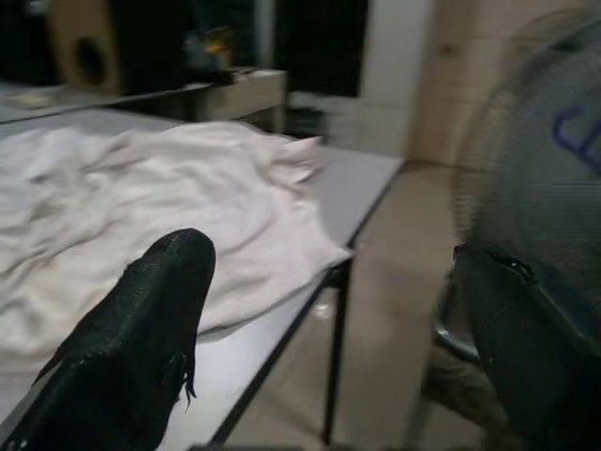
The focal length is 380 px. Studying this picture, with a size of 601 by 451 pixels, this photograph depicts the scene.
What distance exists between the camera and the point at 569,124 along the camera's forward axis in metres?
0.472

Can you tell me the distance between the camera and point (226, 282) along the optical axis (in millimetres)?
292

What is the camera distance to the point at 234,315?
0.861ft

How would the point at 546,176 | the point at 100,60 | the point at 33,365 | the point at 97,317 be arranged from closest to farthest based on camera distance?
the point at 97,317
the point at 33,365
the point at 546,176
the point at 100,60

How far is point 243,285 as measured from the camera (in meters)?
0.293

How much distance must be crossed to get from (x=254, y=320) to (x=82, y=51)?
3.329ft

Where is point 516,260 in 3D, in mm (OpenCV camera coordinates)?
(43, 7, 78)

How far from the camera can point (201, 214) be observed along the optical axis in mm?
389

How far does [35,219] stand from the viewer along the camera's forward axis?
341 mm

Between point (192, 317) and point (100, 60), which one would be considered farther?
point (100, 60)

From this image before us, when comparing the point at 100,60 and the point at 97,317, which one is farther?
the point at 100,60

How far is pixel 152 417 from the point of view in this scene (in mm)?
68

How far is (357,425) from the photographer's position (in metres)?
0.902

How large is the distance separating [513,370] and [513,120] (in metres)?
0.542

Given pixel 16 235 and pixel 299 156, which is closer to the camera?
pixel 16 235

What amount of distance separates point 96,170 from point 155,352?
399 millimetres

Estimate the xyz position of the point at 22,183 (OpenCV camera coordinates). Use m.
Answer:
(-0.278, -0.045, 0.373)

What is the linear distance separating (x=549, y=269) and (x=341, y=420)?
95.1 centimetres

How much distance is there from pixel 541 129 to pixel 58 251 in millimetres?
564

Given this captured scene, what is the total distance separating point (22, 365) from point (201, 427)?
11.2 centimetres

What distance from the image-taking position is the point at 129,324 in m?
0.061

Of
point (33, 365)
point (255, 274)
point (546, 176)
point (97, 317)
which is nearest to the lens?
point (97, 317)

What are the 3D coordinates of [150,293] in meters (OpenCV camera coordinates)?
(-0.027, 0.011, 0.067)
